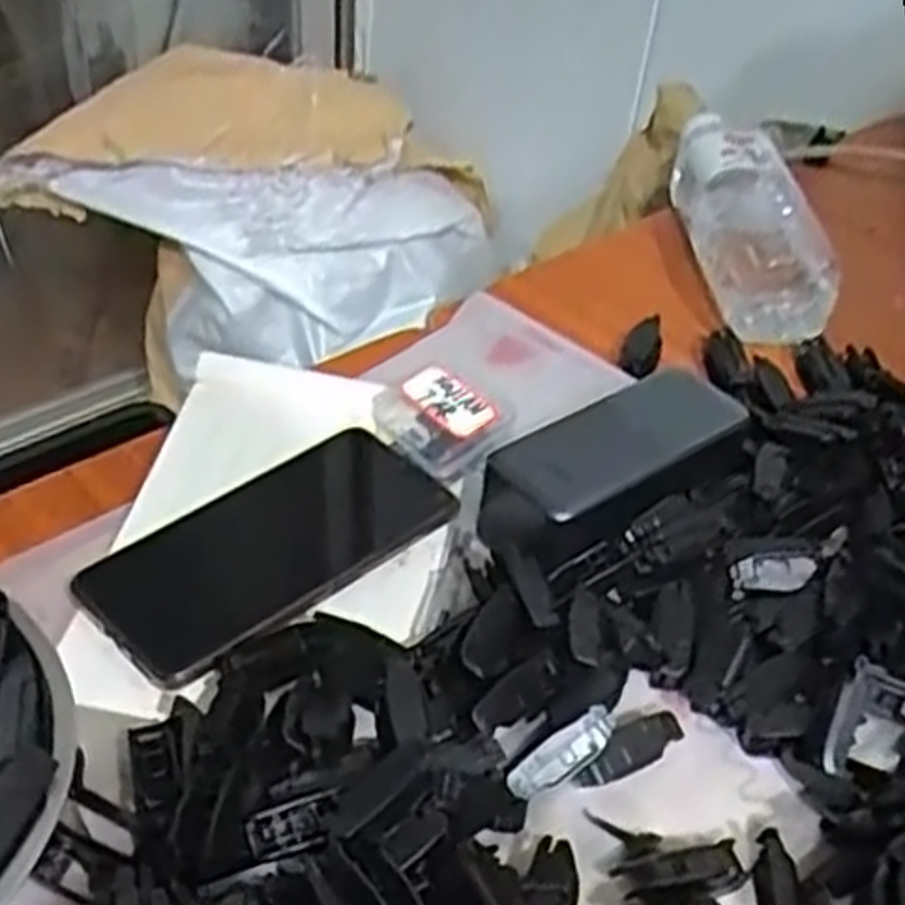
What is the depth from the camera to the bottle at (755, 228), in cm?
69.2
